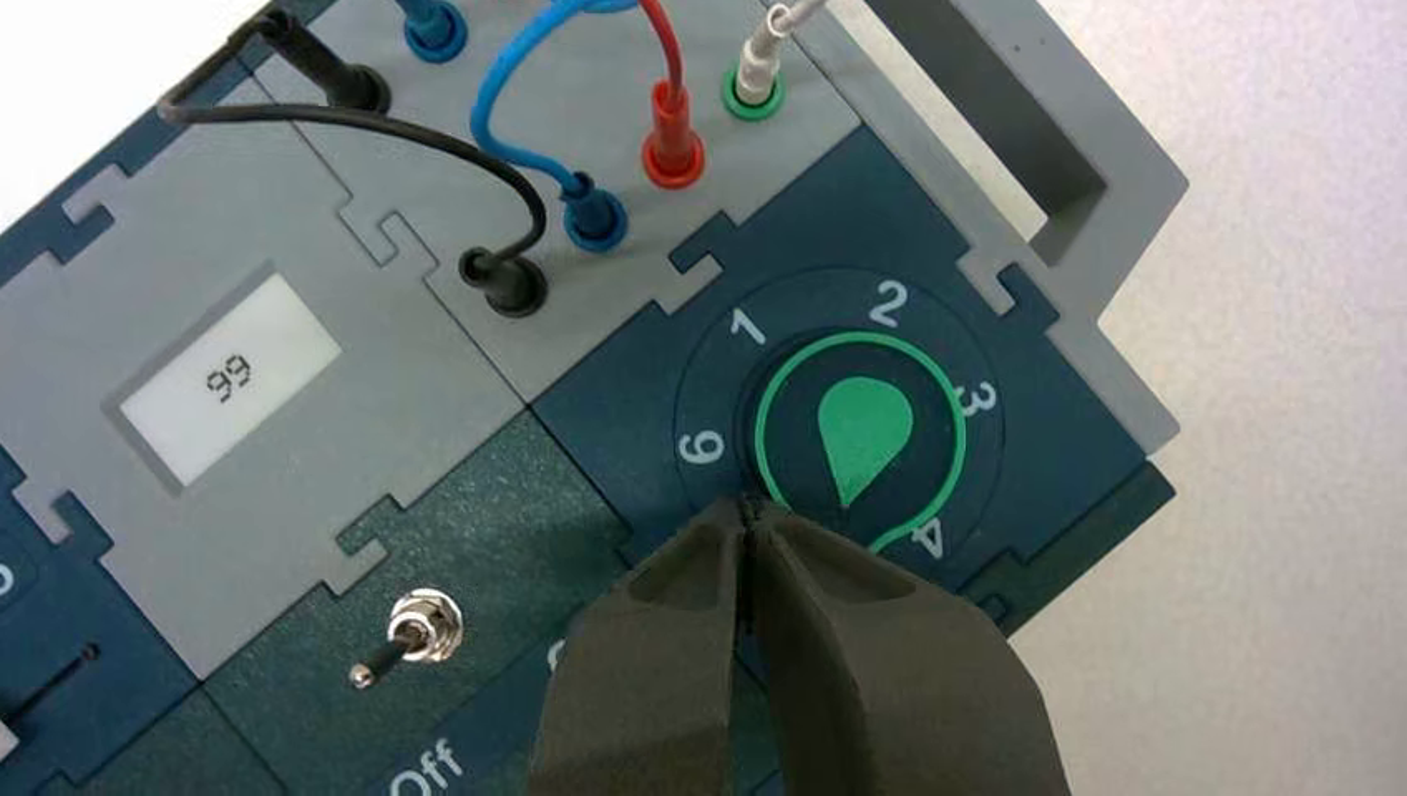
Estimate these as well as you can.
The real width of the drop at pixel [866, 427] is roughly 1.7 centimeters.
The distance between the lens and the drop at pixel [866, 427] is 13.2 centimeters.
